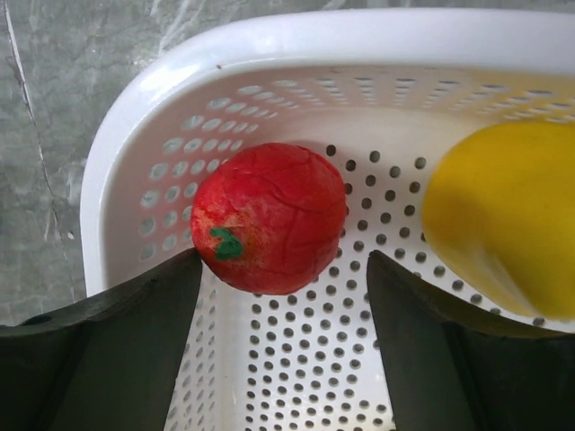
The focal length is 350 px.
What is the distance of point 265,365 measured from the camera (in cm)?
23.0

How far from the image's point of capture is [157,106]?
96 mm

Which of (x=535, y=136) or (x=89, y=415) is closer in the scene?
(x=89, y=415)

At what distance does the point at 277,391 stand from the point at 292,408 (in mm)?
16

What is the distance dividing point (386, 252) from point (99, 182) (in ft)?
0.443

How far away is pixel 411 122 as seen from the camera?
0.158m

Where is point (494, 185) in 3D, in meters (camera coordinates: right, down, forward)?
(0.063, -0.009, 0.111)

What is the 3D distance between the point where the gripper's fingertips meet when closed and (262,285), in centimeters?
1.8

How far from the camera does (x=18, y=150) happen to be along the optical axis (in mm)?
222

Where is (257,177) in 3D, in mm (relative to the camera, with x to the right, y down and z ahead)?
(-13, -13, 128)

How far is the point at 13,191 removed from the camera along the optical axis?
0.769 ft

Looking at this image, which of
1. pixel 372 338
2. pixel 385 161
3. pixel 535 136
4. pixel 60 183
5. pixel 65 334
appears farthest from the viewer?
pixel 60 183

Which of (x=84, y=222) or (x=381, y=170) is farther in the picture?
(x=381, y=170)

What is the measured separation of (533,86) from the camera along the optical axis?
0.085 metres

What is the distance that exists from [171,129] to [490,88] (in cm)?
9.3

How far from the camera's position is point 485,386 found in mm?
58

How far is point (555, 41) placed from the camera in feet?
0.233

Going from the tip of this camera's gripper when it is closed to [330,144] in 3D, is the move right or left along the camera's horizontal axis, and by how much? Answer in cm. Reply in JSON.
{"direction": "right", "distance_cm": 2.3}

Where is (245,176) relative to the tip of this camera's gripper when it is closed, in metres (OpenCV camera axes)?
(-0.013, -0.032, -0.020)

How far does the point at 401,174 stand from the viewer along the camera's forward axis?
0.169 meters

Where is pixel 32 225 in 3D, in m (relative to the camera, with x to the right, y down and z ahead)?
(-0.181, 0.009, 0.241)

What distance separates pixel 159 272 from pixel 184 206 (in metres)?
0.046

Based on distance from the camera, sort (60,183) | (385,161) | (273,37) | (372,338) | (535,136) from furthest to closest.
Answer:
(60,183), (372,338), (385,161), (535,136), (273,37)

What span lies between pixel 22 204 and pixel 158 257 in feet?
0.522

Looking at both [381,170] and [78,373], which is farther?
[381,170]

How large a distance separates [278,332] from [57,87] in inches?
7.60

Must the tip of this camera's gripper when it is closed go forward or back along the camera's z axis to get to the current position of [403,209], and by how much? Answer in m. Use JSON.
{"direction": "forward", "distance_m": 0.025}
